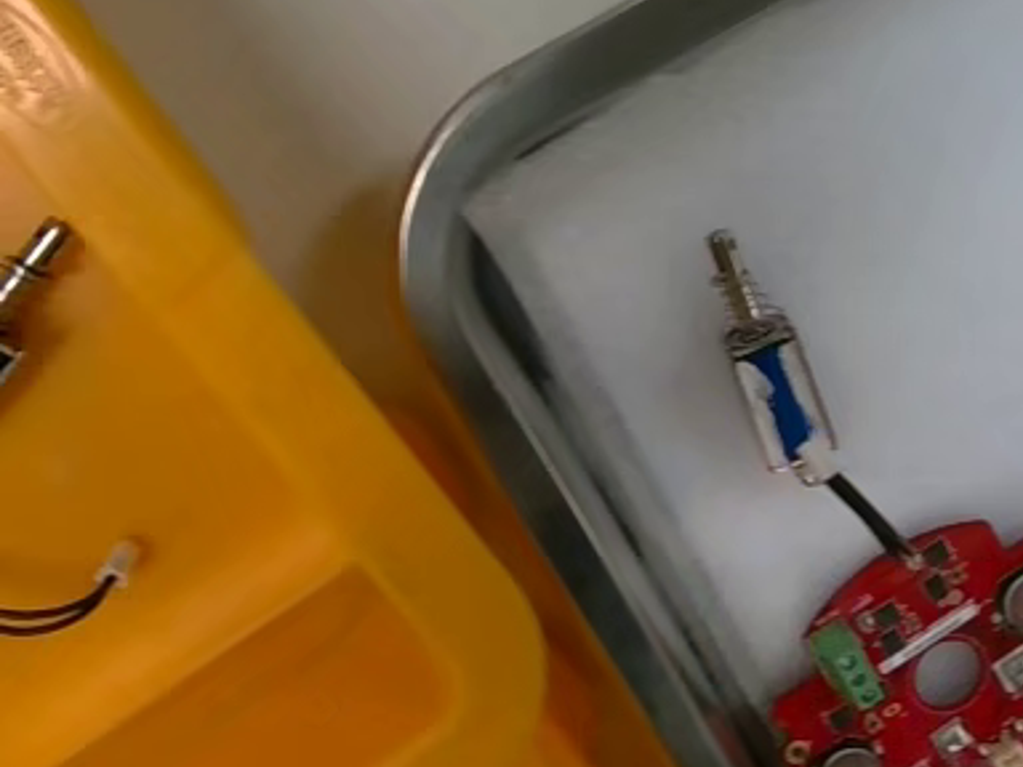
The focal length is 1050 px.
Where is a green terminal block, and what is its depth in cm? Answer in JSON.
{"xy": [837, 656], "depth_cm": 24.5}
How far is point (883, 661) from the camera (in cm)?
25.5
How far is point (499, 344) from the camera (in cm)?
20.0
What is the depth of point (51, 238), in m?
0.19
